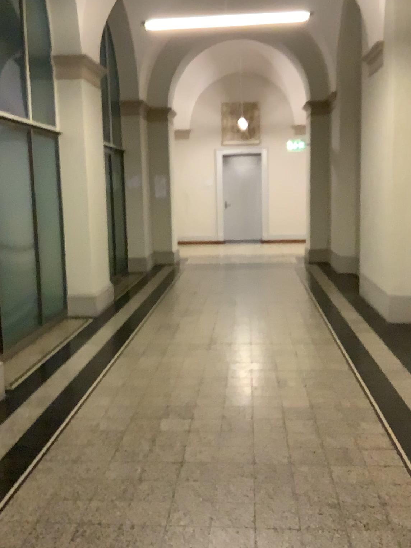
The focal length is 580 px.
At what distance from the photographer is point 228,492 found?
9.55 feet

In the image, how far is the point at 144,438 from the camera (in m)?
3.54

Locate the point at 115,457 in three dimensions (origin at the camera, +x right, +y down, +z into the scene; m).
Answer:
(-0.51, 1.04, 3.31)

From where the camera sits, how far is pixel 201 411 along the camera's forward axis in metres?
3.94

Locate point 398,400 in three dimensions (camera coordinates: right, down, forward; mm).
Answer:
(1328, 873, 4027)

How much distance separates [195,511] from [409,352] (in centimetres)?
285

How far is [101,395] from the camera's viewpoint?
428 cm

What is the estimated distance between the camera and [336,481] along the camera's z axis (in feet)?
9.83

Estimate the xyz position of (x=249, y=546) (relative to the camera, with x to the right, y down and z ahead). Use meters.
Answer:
(0.19, 1.15, 2.49)

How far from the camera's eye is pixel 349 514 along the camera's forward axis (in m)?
2.70

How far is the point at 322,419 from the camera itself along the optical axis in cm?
377

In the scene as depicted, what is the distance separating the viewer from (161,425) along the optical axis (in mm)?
3736

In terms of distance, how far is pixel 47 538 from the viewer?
101 inches
